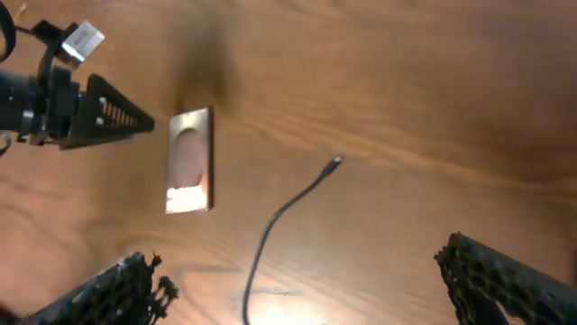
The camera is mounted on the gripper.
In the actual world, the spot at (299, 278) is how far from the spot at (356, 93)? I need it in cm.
about 25.5 centimetres
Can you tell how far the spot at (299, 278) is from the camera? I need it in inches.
about 14.2 inches
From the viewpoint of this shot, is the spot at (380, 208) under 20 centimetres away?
no
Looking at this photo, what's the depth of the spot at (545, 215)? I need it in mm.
about 302 millimetres
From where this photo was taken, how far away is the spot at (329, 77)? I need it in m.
about 0.422 metres
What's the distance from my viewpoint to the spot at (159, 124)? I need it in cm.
about 49.7 centimetres
